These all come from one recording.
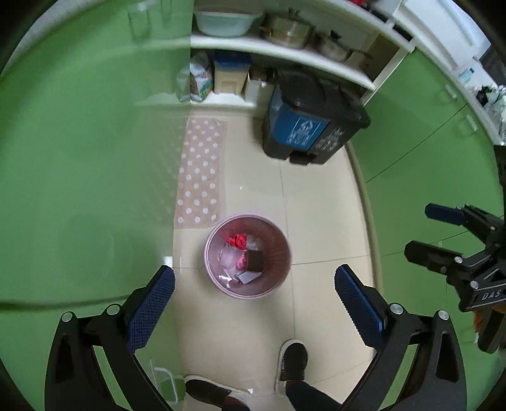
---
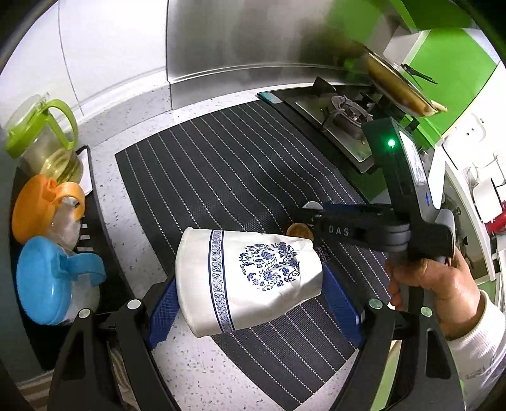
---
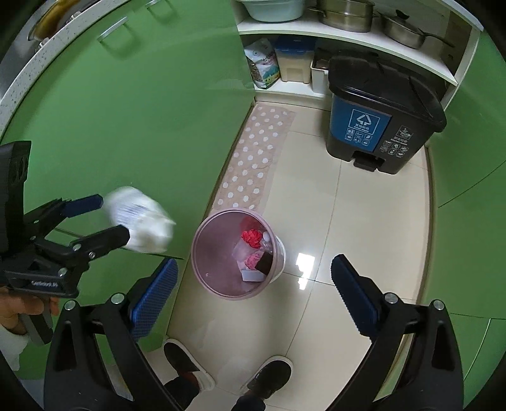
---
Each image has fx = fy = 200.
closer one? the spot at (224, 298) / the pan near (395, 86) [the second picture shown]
spot at (224, 298)
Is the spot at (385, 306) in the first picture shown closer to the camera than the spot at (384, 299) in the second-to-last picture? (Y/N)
Y
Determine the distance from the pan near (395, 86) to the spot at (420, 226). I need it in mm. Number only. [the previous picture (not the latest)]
570
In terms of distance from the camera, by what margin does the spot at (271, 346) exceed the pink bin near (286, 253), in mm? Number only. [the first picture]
155
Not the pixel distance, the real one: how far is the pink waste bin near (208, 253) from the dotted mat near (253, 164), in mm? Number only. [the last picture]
447
